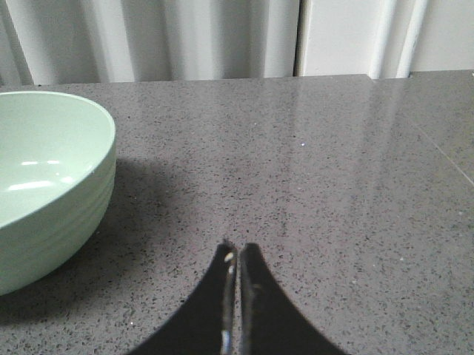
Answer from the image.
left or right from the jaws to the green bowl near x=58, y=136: Left
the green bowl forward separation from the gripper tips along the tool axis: 9.5 in
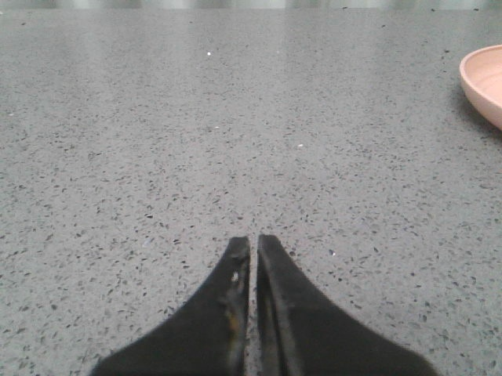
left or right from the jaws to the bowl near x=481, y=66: Right
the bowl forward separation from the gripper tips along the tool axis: 9.3 in
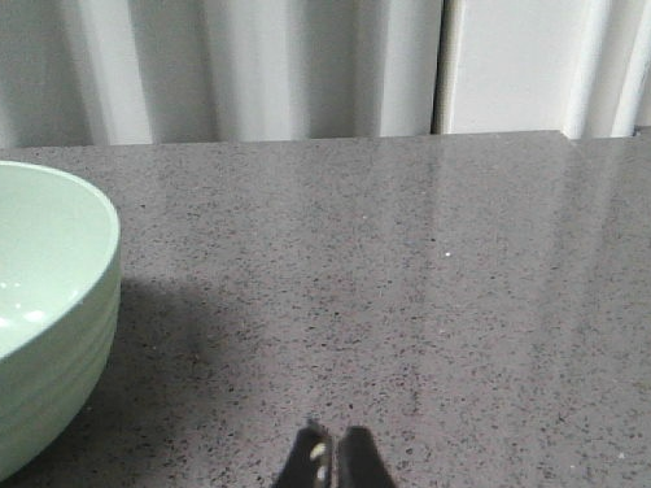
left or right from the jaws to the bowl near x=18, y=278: Left
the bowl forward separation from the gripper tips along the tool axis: 9.4 in
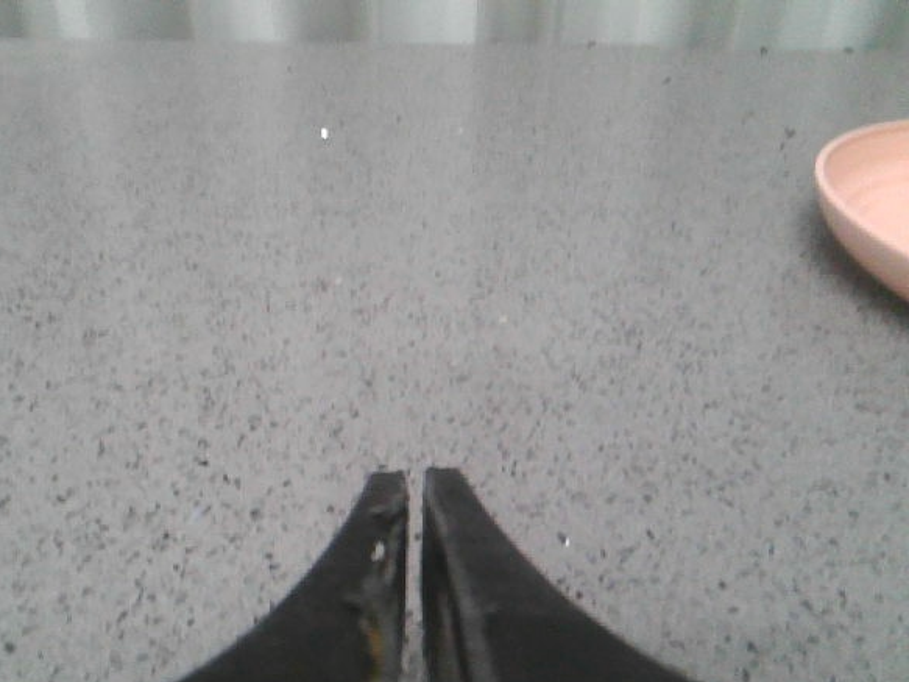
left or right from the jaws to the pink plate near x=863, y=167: Right
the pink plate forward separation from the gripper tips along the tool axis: 9.4 in
